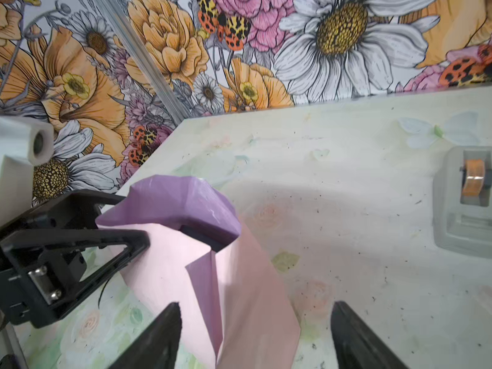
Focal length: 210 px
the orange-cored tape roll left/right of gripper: Right.
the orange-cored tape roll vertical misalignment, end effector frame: Up by 0.014 m.
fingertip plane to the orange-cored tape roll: 0.155 m.
